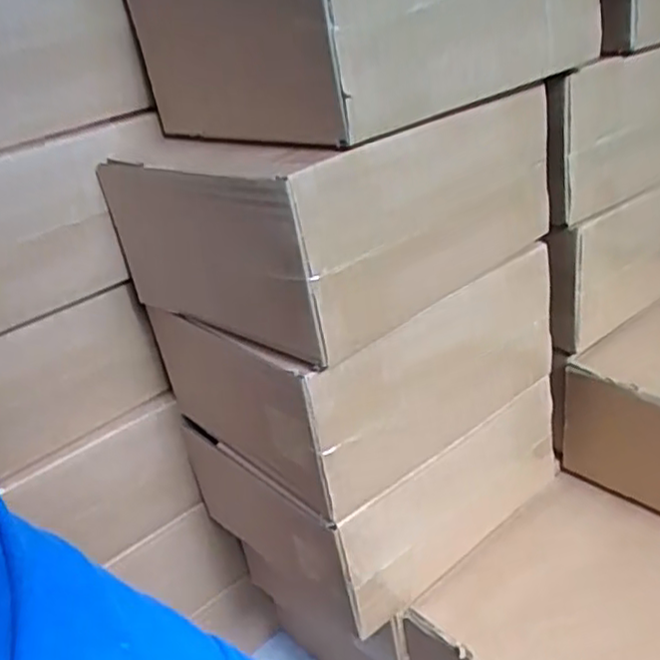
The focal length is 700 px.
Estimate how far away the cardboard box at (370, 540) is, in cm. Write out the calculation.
Edges: (210, 512), (556, 464)
True span ~ 32.4 cm
Span in pixels = sqrt((556 - 210)**2 + (512 - 464)**2) = 349 px
Depth = focal length * true span / span in pixels = 700 * 32.4 / 349 = 65.0 cm
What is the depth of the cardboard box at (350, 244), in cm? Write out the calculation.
Edges: (128, 269), (549, 206)
True span ~ 32.6 cm
Span in pixels = sqrt((549 - 128)**2 + (269 - 206)**2) = 426 px
Depth = focal length * true span / span in pixels = 700 * 32.6 / 426 = 53.6 cm
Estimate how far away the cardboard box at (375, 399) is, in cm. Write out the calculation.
Edges: (179, 410), (551, 349)
True span ~ 32.2 cm
Span in pixels = sqrt((551 - 179)**2 + (410 - 349)**2) = 377 px
Depth = focal length * true span / span in pixels = 700 * 32.2 / 377 = 59.8 cm
